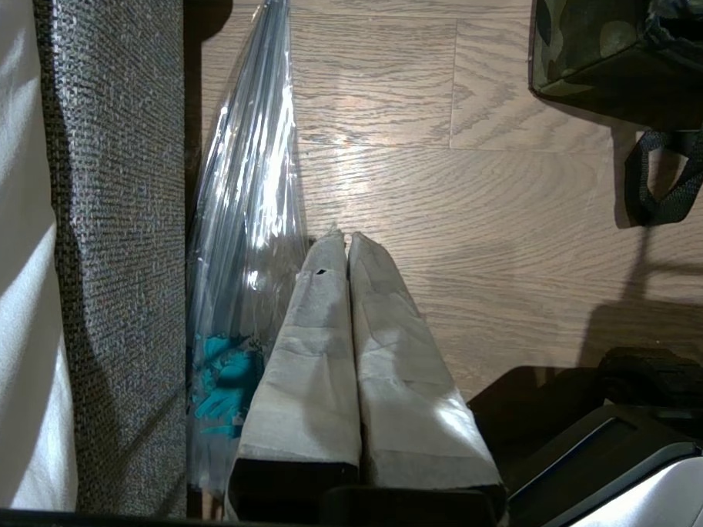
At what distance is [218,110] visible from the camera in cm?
52.2

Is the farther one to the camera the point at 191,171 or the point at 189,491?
the point at 191,171

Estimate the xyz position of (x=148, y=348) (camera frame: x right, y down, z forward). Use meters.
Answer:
(-0.137, 0.058, 0.321)

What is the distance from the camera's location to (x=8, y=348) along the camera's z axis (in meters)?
0.170

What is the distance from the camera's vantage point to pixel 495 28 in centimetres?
54.0

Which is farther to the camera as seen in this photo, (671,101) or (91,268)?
(671,101)

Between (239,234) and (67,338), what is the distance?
0.265 metres

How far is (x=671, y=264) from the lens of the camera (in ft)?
1.911

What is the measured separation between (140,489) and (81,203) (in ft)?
0.664

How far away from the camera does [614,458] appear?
35.2 centimetres

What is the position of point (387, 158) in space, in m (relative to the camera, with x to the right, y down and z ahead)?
(0.037, -0.113, 0.547)

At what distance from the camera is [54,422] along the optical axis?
0.198 metres

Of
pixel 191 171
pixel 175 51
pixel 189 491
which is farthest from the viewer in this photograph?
pixel 191 171

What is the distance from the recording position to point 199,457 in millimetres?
480

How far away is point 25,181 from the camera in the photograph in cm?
18.7

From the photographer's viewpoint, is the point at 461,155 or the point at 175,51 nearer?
the point at 175,51

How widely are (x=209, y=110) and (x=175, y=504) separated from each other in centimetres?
38.9

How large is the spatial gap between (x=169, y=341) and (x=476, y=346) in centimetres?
34.8

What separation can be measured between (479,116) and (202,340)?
0.370m

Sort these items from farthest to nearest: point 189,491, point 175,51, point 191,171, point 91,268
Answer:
1. point 191,171
2. point 189,491
3. point 175,51
4. point 91,268

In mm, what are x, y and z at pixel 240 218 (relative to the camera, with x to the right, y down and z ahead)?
(-109, -44, 478)

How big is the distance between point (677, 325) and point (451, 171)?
12.06 inches

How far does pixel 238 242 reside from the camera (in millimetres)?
475
